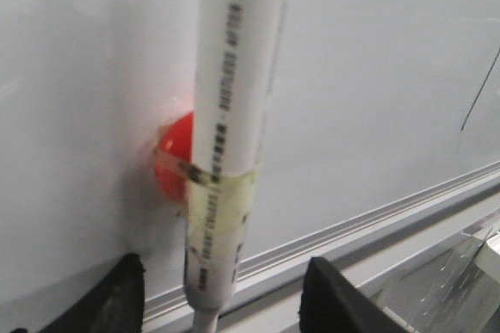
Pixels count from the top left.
The distance from the gripper fingertips to the marker at <240, 5> is what, in m? Format: JSON Answer: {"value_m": 0.077}
